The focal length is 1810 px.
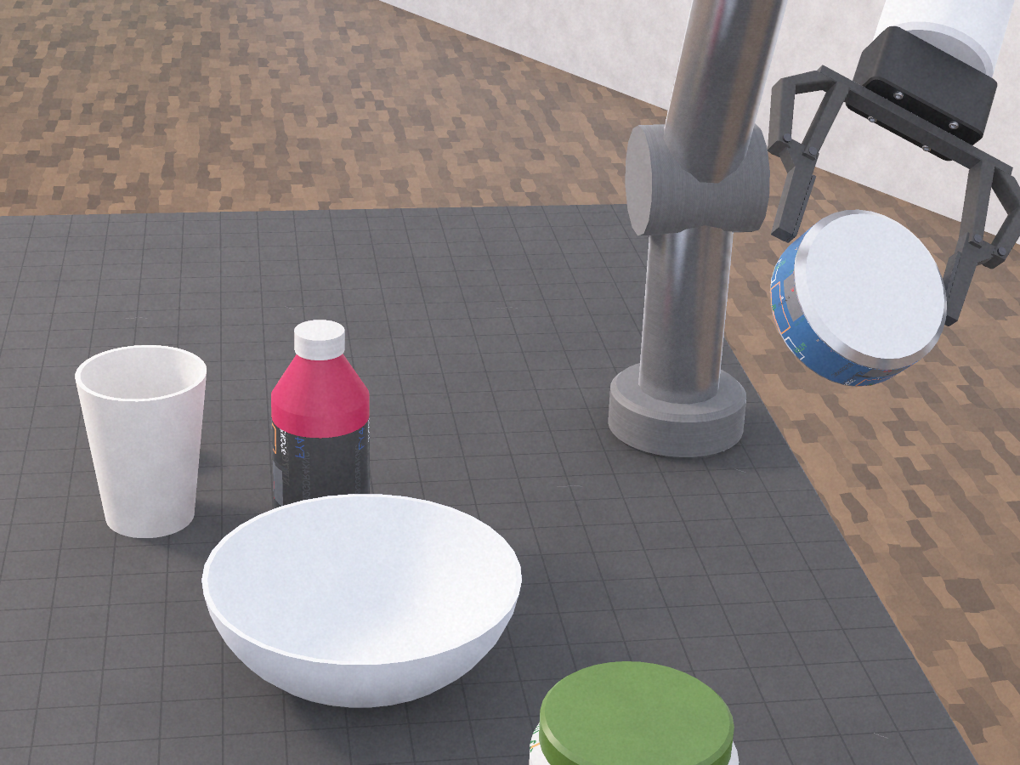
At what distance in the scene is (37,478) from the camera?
3.936ft

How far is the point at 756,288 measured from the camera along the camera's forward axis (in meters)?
3.298

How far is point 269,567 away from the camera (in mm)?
1052

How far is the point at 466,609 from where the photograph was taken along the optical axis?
3.421 feet

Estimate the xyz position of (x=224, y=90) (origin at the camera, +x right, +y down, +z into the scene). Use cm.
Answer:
(-67.2, -68.8, 426.7)

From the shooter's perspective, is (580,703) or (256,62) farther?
(256,62)

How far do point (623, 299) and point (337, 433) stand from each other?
1.542 ft

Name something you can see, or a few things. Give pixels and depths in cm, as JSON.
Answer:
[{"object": "cup", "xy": [144, 435], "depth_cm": 109.6}, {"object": "bottle", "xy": [320, 420], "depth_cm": 108.0}]

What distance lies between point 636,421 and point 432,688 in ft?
1.138

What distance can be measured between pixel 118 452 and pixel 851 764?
0.471 m

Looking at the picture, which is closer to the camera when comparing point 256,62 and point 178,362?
point 178,362

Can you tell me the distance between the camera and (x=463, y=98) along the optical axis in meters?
4.276

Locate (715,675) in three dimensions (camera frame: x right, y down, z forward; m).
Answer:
(0.116, 0.166, 1.025)

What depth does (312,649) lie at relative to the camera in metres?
1.027

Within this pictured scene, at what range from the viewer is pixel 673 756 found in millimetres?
746

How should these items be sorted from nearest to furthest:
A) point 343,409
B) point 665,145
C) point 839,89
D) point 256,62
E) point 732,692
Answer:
point 839,89, point 732,692, point 343,409, point 665,145, point 256,62

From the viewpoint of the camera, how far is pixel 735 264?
11.147 feet

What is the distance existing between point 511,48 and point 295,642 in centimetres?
376.1
